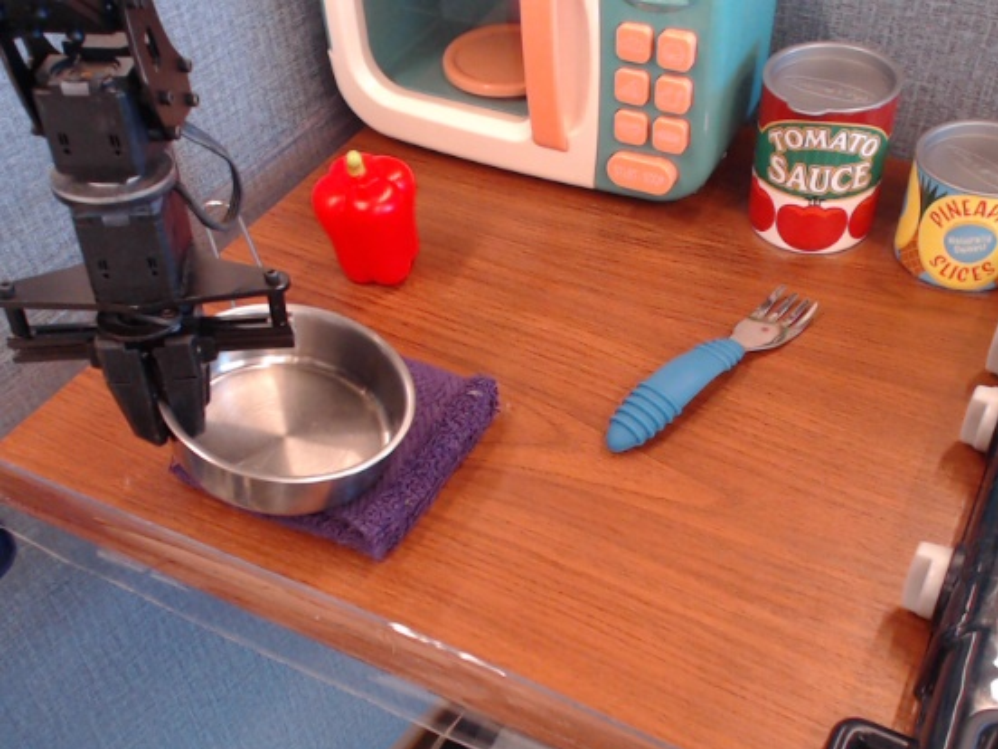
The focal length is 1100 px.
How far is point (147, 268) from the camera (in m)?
0.38
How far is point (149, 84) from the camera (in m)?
0.34
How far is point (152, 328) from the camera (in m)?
0.41
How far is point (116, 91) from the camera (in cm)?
34.0
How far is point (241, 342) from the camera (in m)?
0.41
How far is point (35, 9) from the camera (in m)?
0.30
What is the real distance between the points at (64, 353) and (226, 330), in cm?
5.9
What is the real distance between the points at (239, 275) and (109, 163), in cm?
6.2
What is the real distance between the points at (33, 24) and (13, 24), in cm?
0.6
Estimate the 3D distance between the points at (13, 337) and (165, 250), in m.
0.07
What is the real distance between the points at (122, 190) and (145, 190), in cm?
0.7
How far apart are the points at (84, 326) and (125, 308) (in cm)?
3.0
